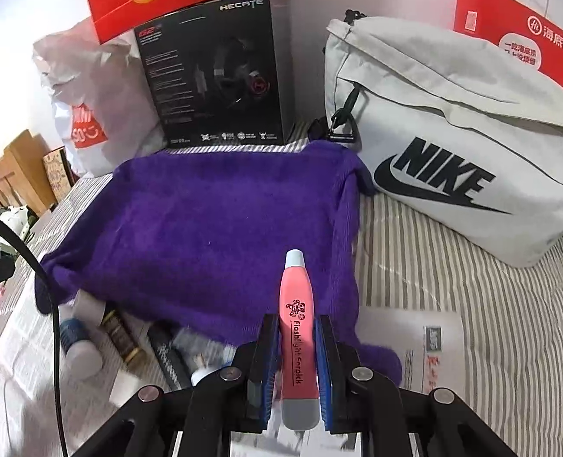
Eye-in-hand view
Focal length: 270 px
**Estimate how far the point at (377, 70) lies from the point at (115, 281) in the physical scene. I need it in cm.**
34.5

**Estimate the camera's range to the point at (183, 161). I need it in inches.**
13.2

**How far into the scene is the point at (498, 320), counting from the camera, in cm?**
17.1

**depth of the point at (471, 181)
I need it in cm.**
18.9

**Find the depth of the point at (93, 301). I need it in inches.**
8.1

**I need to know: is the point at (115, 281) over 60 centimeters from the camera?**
no

